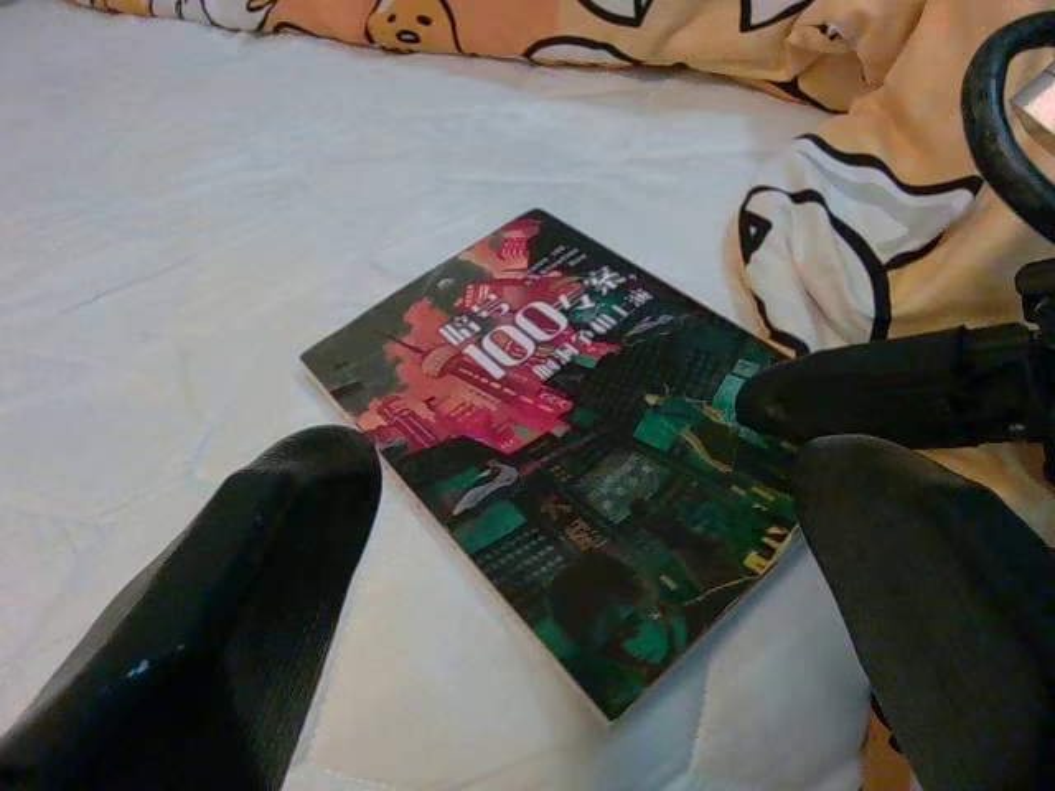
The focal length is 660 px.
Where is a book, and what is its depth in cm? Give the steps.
Location: (559, 444)
Edge pixels: (455, 540), (718, 314)
Size in the image = sqrt((718 - 455)^2 + (540 - 314)^2) = 347 px
True size: about 14.1 cm
Distance = focal length * true size / size in the image = 660 * 14.1 / 347 = 26.8 cm
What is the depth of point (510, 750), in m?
0.201
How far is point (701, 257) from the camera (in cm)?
30.6
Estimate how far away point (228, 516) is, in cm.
6.9
